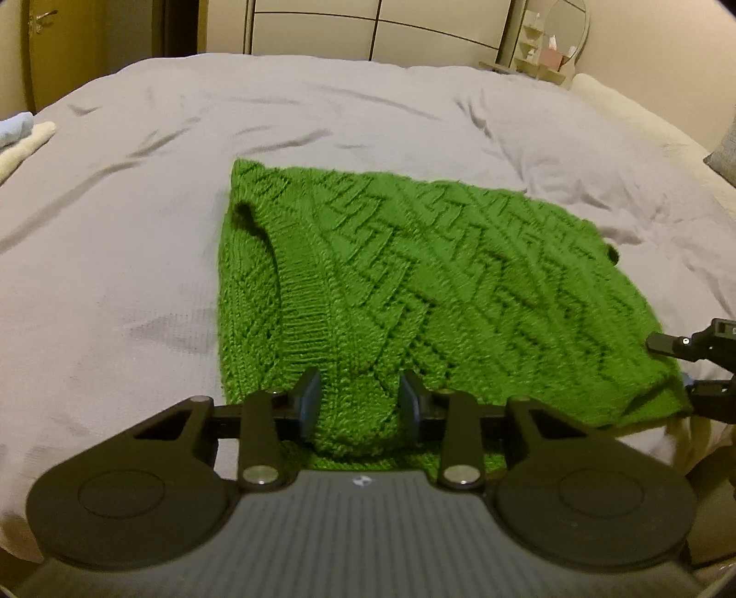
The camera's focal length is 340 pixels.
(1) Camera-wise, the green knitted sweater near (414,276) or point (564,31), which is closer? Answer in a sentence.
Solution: Between the green knitted sweater near (414,276) and point (564,31), the one closer to the camera is the green knitted sweater near (414,276).
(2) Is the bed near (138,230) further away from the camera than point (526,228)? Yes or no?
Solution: No
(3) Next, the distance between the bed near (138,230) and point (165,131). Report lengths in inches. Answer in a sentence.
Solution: Point (165,131) lies at a distance from the bed near (138,230) of about 11.1 inches.
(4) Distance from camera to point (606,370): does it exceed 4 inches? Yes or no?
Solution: Yes
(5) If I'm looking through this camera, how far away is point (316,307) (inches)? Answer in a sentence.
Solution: Point (316,307) has a depth from the camera of 7.3 inches.
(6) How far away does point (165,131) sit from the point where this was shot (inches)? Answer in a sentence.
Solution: Seen from the camera, point (165,131) lies at a depth of 16.3 inches.
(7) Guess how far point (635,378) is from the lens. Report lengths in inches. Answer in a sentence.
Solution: From the lens, point (635,378) is about 7.0 inches away.
